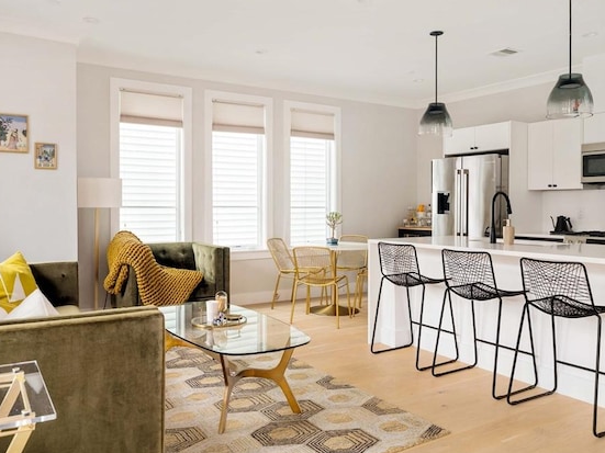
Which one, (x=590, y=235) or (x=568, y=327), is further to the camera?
(x=590, y=235)

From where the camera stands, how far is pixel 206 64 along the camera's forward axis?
587cm

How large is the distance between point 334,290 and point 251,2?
2990 millimetres

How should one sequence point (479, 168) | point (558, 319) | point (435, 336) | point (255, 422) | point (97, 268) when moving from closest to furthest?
point (255, 422), point (558, 319), point (435, 336), point (97, 268), point (479, 168)

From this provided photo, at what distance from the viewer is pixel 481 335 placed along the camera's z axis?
13.3 feet

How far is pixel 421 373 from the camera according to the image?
3.94 meters

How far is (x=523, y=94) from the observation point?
21.7 feet

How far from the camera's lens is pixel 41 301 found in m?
2.80

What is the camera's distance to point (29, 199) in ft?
15.4

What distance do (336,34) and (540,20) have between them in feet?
5.70

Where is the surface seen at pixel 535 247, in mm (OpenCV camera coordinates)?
(1636, 147, 3804)

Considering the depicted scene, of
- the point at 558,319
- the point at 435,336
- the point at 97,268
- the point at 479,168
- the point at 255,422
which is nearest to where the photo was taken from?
the point at 255,422

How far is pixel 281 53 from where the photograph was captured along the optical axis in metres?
5.48

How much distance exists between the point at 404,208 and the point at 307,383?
4.78 meters

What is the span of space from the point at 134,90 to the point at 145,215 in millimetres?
1364

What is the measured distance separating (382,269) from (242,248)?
7.90 feet

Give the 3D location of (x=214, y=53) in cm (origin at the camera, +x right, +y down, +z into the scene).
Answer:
(-90, -178, 546)

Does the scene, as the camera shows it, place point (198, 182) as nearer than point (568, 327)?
No

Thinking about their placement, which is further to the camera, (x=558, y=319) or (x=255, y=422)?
(x=558, y=319)

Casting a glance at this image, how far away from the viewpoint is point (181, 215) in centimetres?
608

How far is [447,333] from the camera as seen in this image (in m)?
4.34

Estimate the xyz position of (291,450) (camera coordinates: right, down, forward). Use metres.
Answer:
(-0.06, 1.13, 2.69)

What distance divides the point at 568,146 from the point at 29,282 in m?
5.46
